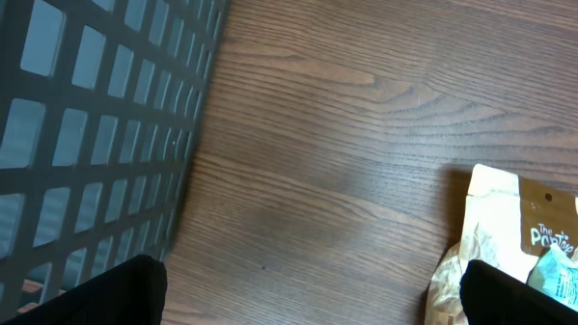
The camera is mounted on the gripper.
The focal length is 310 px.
In the picture, do the jaws of the gripper sit to the left or to the right of the cream packet at <524, 215>? Left.
Tell me if the green packet at <566, 283> is on the right or left side of the gripper as shown in the photo. Right.
After the gripper moves 6 inches in its pointing direction, are the fingertips beyond the point level with the green packet at <566, 283>? Yep.
In the image, is the cream packet at <524, 215> down or up with respect to the green packet at <566, 283>? Up.
